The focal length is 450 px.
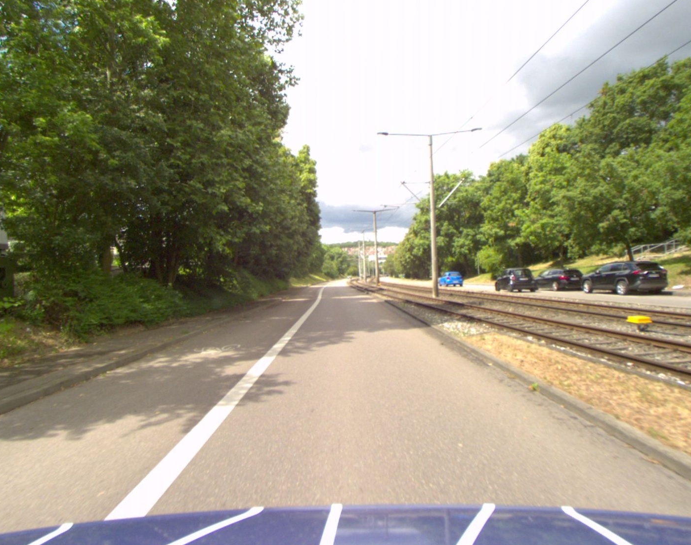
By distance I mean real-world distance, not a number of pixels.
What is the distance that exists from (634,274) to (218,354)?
65.1ft

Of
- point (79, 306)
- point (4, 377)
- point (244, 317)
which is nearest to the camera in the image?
point (4, 377)

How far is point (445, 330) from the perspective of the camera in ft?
38.7

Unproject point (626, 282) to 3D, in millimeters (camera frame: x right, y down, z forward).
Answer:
(13422, 495, 21831)

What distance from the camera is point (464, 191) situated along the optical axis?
56.7 meters

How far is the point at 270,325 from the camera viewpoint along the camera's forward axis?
51.3 ft

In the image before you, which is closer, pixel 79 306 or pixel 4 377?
pixel 4 377

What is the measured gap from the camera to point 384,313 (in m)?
18.2

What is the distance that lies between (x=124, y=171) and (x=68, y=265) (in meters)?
3.15

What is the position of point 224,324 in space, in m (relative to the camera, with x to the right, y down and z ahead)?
(-4.25, 1.83, 15.53)

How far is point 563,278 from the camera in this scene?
27467 mm

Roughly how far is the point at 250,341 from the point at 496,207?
1510 inches

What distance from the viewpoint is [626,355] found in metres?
8.58

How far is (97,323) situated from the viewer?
11451 mm

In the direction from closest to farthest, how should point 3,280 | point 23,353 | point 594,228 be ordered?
point 23,353, point 3,280, point 594,228

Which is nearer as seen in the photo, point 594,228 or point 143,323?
point 143,323

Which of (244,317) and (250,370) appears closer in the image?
(250,370)

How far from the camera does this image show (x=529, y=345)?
917cm

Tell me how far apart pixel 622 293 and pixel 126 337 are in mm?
21761

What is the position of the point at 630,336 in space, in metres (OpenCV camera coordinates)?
(6.59, 1.48, 10.52)

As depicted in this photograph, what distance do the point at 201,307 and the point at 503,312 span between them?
40.6 feet

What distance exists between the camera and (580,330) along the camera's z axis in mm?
11091

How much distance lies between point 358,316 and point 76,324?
9.91 metres
